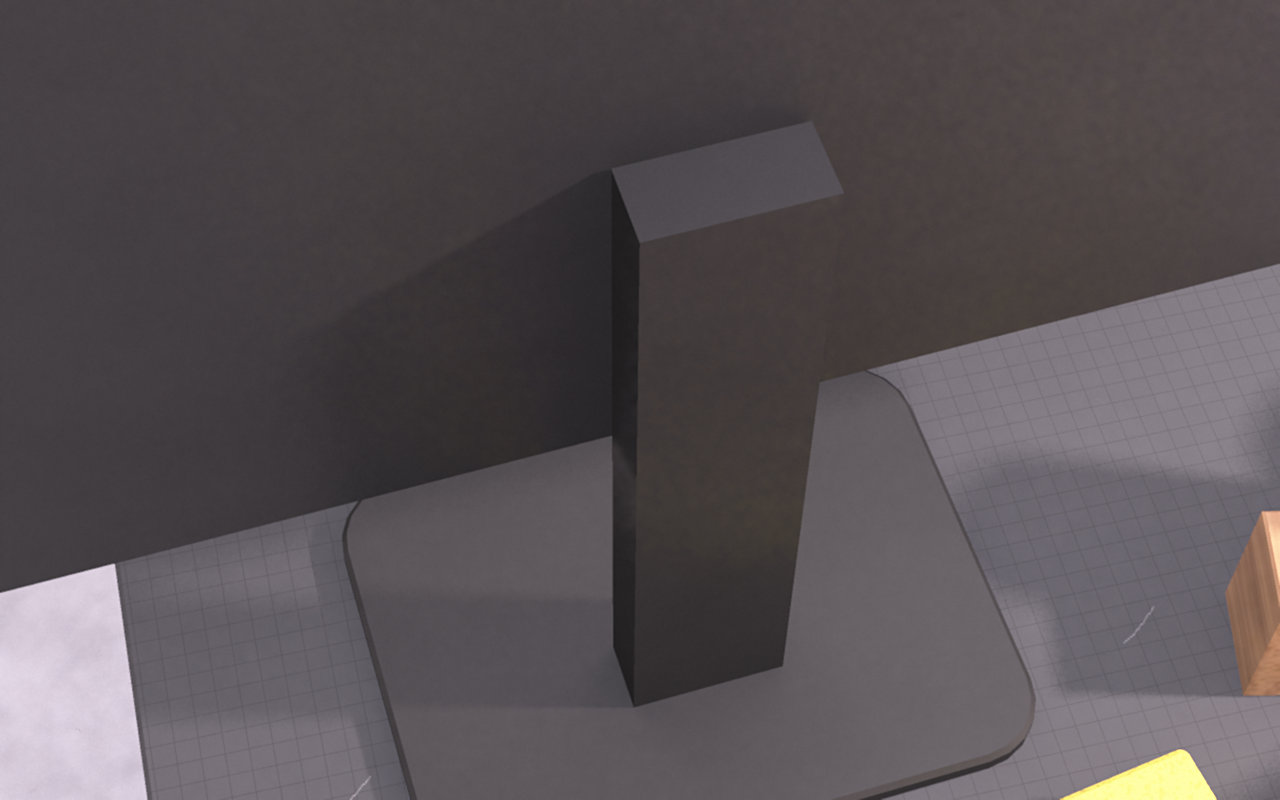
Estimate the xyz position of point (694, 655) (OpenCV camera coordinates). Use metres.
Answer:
(0.019, 0.087, 0.809)

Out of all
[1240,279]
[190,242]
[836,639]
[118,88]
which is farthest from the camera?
[1240,279]

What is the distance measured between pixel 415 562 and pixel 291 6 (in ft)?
1.17

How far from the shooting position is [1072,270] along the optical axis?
28.70 inches

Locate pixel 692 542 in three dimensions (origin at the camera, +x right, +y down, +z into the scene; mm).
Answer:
(16, 44, 742)

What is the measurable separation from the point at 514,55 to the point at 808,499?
34.0 centimetres

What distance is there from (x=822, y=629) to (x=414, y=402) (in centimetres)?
22.6

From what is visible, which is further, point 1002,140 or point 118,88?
point 1002,140

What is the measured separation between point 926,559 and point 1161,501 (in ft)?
0.32

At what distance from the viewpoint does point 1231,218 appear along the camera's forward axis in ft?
2.40

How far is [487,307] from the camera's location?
65.2 cm

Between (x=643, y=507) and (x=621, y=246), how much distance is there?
11.3 cm

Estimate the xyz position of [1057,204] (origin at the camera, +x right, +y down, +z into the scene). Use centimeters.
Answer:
(12.2, -5.7, 69.6)

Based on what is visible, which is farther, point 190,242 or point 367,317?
point 367,317

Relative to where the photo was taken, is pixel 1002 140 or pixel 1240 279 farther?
pixel 1240 279

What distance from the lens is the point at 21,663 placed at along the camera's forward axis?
5.429ft

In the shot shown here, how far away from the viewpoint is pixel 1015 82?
0.64 metres

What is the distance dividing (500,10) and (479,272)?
0.10 metres

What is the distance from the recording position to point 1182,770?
2.575ft

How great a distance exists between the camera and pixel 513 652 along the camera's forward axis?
840 mm

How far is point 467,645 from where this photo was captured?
0.84 meters

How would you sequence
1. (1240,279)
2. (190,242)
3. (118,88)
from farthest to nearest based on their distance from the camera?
1. (1240,279)
2. (190,242)
3. (118,88)

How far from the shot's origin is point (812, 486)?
2.880 feet
